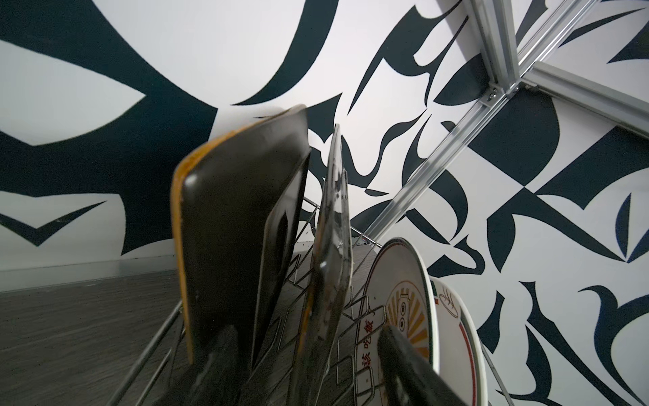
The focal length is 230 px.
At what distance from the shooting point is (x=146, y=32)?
16.1cm

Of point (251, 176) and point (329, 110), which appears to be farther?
point (329, 110)

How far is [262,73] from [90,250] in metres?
0.247

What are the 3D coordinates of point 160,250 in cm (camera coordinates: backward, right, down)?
(-28.5, -18.7, 5.3)

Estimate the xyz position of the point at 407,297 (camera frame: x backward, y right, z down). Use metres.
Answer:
(-0.235, 0.101, 0.089)

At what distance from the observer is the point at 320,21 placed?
0.705ft

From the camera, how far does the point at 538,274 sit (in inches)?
16.23

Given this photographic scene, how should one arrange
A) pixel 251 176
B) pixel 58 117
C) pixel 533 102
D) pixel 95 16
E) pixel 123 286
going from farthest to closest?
pixel 533 102, pixel 123 286, pixel 58 117, pixel 95 16, pixel 251 176

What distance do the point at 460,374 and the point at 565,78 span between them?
0.488 metres

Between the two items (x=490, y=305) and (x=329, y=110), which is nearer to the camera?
(x=329, y=110)

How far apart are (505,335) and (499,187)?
270mm

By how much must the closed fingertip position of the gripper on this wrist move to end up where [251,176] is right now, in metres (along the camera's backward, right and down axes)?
(-0.007, -0.025, -0.063)

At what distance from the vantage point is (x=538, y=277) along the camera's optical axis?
41.2cm

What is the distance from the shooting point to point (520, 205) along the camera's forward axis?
17.05 inches

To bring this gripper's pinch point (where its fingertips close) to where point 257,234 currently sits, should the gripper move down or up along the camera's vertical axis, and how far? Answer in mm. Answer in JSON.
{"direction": "up", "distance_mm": 37}

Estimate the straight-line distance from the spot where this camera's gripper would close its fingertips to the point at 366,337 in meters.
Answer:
0.230

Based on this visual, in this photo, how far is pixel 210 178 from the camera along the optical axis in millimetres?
78

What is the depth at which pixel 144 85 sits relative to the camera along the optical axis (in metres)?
0.179

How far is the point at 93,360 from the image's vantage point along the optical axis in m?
0.181

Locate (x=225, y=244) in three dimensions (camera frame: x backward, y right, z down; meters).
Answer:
(-0.093, -0.034, 0.015)

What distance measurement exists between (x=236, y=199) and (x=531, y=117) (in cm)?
58.0

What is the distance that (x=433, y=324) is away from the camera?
0.154m

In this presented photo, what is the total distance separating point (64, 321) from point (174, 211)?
0.218 meters

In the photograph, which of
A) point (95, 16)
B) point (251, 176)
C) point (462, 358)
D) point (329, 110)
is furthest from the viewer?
point (329, 110)

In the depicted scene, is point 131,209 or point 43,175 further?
point 131,209

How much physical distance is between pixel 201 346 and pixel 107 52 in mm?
191

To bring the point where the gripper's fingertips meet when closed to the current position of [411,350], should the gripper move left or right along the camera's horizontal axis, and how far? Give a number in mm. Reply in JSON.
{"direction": "right", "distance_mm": 34}
